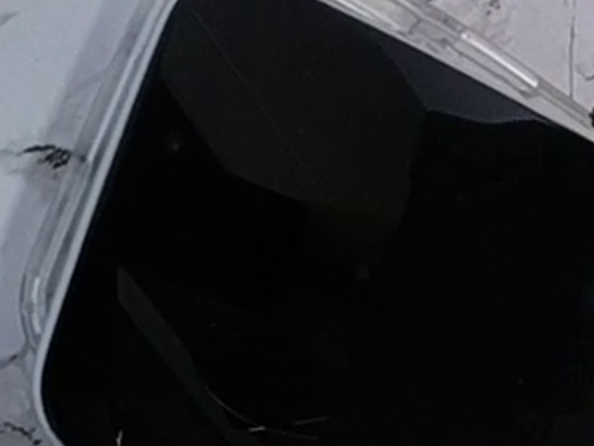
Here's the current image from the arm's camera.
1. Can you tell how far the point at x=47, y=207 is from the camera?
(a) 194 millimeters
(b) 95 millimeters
b
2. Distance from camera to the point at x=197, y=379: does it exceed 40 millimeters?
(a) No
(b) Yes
b
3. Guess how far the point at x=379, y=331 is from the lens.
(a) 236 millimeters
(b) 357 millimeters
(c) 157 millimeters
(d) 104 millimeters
d
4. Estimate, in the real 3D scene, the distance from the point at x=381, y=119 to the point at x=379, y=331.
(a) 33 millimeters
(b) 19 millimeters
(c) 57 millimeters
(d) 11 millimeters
a
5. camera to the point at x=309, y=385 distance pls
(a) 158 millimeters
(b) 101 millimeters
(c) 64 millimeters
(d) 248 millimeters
b
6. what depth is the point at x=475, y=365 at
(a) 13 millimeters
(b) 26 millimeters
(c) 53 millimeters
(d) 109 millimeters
d
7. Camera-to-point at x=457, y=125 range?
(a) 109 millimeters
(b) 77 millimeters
a
